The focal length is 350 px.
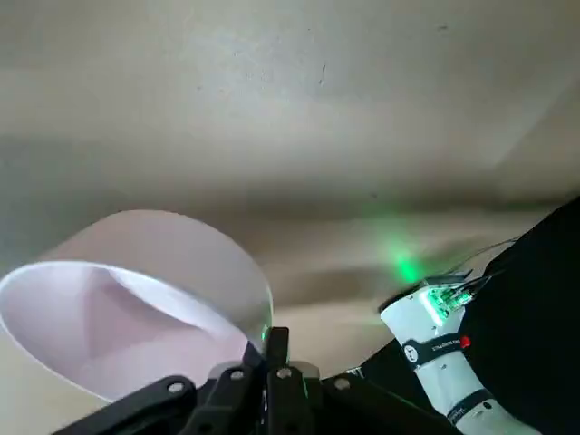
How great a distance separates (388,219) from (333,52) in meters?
0.281

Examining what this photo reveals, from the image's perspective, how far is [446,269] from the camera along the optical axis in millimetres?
750

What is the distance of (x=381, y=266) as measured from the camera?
0.617m

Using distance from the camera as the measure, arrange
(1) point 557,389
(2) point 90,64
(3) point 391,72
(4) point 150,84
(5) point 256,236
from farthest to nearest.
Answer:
1. (1) point 557,389
2. (5) point 256,236
3. (3) point 391,72
4. (4) point 150,84
5. (2) point 90,64

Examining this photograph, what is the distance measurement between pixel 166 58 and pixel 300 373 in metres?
0.213

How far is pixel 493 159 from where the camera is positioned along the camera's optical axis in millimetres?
460

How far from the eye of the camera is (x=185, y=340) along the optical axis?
21.8 centimetres

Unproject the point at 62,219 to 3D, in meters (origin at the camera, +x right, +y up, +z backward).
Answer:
(-0.200, -0.001, -0.305)

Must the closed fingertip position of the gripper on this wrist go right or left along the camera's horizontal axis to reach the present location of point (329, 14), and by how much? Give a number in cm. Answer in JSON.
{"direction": "right", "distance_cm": 3.5}

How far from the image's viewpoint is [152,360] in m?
0.208

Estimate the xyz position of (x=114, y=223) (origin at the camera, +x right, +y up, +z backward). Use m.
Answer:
(-0.073, -0.002, -0.144)

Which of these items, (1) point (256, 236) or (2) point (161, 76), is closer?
(2) point (161, 76)

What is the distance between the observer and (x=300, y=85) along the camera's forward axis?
0.913 feet

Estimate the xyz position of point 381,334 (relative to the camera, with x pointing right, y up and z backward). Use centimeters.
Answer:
(26.3, -33.9, -102.5)

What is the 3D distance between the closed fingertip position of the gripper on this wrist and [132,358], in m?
0.101

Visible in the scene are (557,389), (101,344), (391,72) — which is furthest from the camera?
(557,389)

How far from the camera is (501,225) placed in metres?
0.654

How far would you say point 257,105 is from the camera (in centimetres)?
28.0

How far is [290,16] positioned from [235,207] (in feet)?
0.626

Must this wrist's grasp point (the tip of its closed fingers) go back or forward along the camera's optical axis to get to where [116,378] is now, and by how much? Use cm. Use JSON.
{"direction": "forward", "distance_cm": 3.8}

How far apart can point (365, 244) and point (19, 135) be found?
428 mm

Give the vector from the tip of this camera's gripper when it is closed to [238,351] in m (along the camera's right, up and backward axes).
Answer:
(-0.021, -0.020, -0.042)

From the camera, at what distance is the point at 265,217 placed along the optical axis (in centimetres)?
39.6

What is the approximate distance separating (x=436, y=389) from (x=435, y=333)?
0.110 meters

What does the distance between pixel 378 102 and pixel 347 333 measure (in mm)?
690

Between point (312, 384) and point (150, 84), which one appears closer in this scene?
point (312, 384)

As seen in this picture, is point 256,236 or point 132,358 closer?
point 132,358
